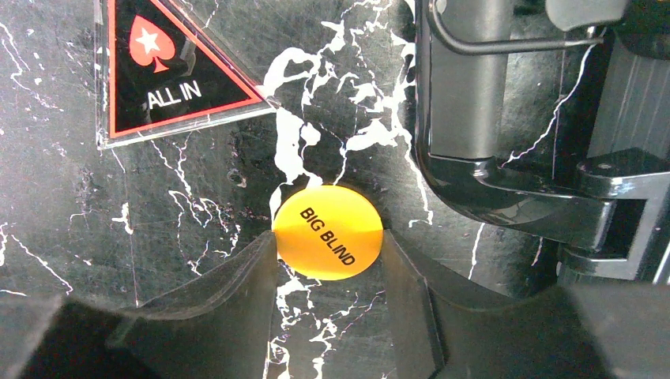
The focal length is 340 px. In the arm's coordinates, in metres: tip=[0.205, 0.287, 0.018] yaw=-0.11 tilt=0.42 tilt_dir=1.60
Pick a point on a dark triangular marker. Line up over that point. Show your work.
Dark triangular marker: pixel (178, 83)
Going straight down, the gripper lands at: (331, 236)
Gap right in the image ≈ -0.051 m
Gap up in the image ≈ 0.065 m
Image right, in the arm's axes = (cos(yaw), sin(yaw)) = (cos(-0.11), sin(-0.11)) = (0.994, -0.110)
Image up, in the arm's axes = (-sin(yaw), cos(yaw)) = (0.110, 0.994)
Move = gap right · image right + gap up · image up = -0.051 · (0.994, -0.110) + 0.065 · (0.110, 0.994) = (-0.044, 0.070) m
Goal = tip + move = (0.205, 0.287) + (-0.044, 0.070) = (0.161, 0.357) m
Distance to move = √((-0.044)² + 0.070²) = 0.083 m
Already lined up (within 0.02 m)? 0.083 ≥ 0.02, so no
